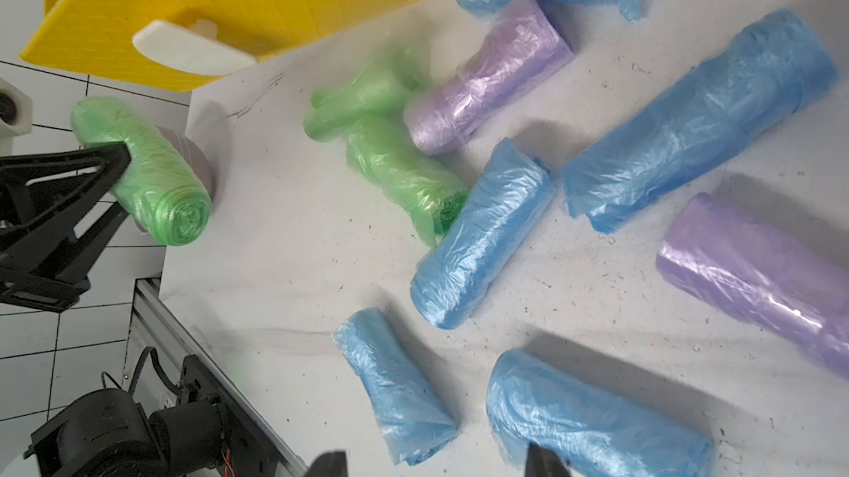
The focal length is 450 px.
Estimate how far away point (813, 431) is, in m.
0.185
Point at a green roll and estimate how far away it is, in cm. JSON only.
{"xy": [160, 191], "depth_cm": 27.2}
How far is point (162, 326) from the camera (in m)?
0.606
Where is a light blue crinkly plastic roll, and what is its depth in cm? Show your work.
Pixel: (416, 424)
Edge pixels: (358, 312), (430, 456)
Apparent size = √((430 - 358)² + (456 - 312)²) = 161 px
Actual size ≈ 10.1 cm
Depth = focal length × actual size / apparent size = 450 × 10.1 / 161 = 28.2 cm
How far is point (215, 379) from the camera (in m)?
0.499
